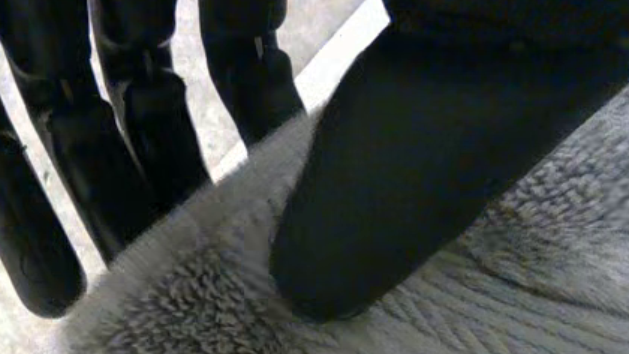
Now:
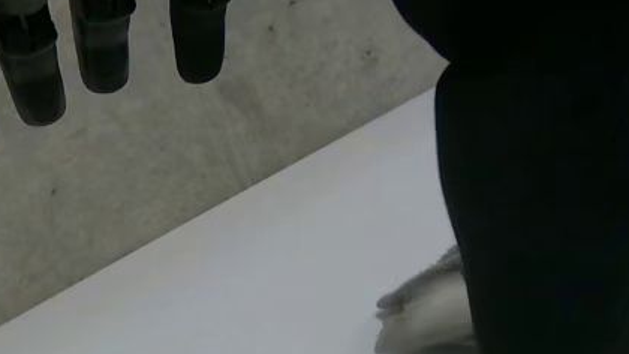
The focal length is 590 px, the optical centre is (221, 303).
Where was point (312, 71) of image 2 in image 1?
out of view
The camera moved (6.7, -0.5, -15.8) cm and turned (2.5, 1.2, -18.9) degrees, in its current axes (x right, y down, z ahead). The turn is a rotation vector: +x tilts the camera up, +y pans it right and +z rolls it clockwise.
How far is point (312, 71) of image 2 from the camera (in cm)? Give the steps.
Match in image 1: out of view, so can't triangulate
Estimated depth ≈ 70.8 cm
